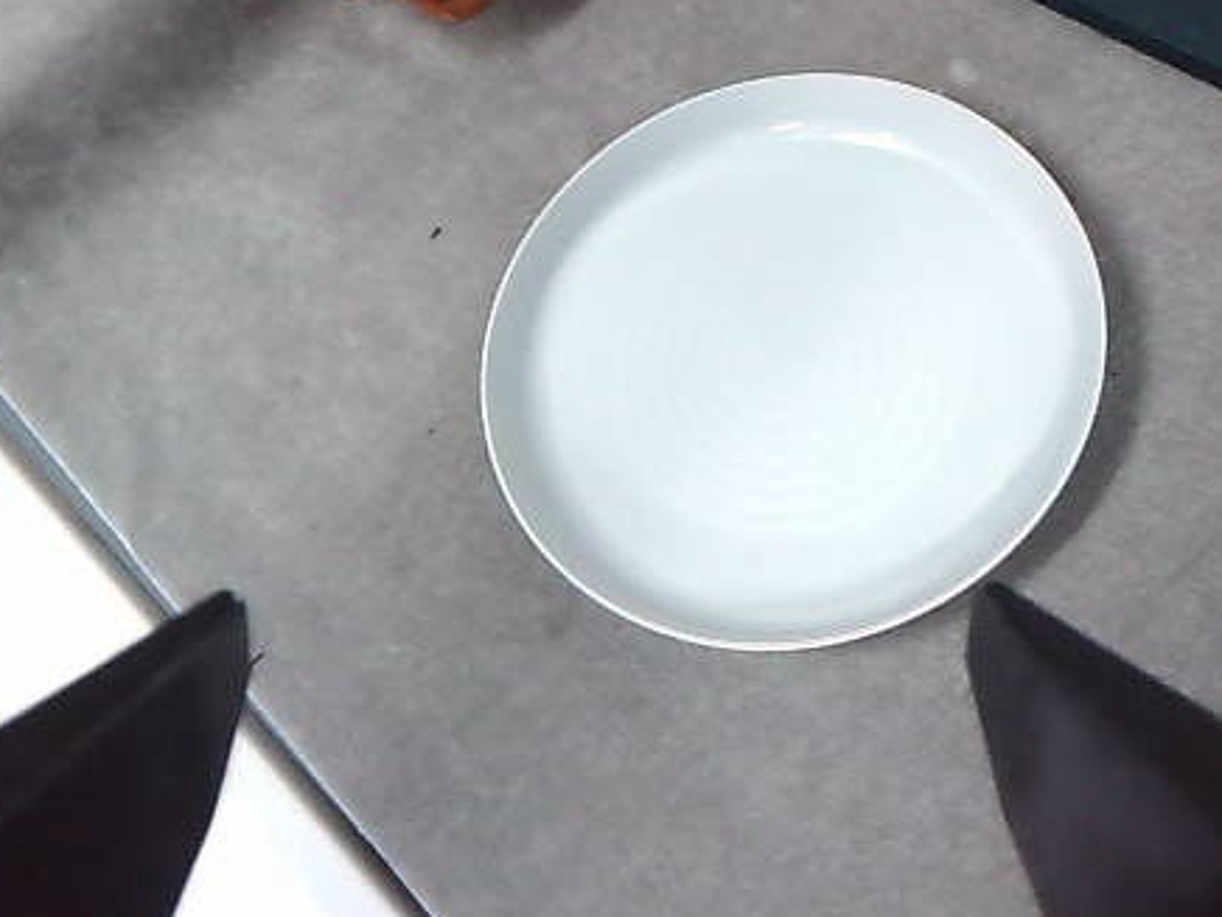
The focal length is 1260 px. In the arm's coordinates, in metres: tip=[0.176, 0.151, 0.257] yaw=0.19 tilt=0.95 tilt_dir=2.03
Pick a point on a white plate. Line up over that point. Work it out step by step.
White plate: pixel (791, 357)
Where the gripper would land: (934, 900)
Gap right in the picture ~ -0.021 m
Gap up in the picture ~ 0.150 m
Picture right, in the arm's axes = (cos(yaw), sin(yaw)) = (cos(0.19), sin(0.19)) = (0.982, 0.189)
Picture up, in the arm's axes = (-sin(yaw), cos(yaw)) = (-0.189, 0.982)
Move = gap right * picture right + gap up * picture up = -0.021 * (0.982, 0.189) + 0.150 * (-0.189, 0.982) = (-0.049, 0.143) m
New position = tip + move = (0.176, 0.151) + (-0.049, 0.143) = (0.127, 0.294) m
Length of the move = sqrt((-0.049)**2 + 0.143**2) = 0.151 m
Lined up before moving (within 0.02 m)? 0.151 >= 0.02, so no
